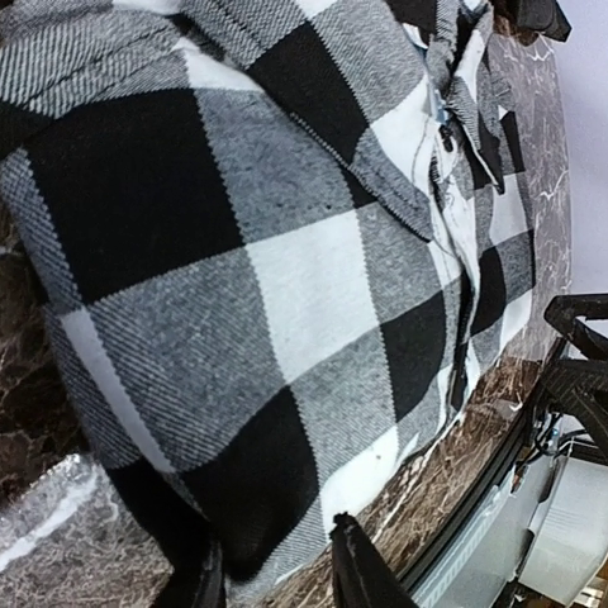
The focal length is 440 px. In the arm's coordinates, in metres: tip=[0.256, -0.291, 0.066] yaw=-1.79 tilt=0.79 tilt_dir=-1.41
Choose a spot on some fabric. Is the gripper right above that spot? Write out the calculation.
Fabric: at (283, 260)
Going straight down, the gripper lands at: (266, 526)
Error right in the picture ≈ 0.012 m
Error up in the picture ≈ 0.062 m
Picture right, in the arm's axes = (cos(yaw), sin(yaw)) = (cos(-1.79), sin(-1.79)) = (-0.217, -0.976)
Picture up, in the arm's axes = (-sin(yaw), cos(yaw)) = (0.976, -0.217)
Move = error right × picture right + error up × picture up = 0.012 × (-0.217, -0.976) + 0.062 × (0.976, -0.217) = (0.058, -0.025) m
Goal = tip + move = (0.256, -0.291) + (0.058, -0.025) = (0.314, -0.316) m
Distance to move = √(0.058² + (-0.025)²) = 0.063 m
Lined up (within 0.02 m)? 0.063 ≥ 0.02, so no
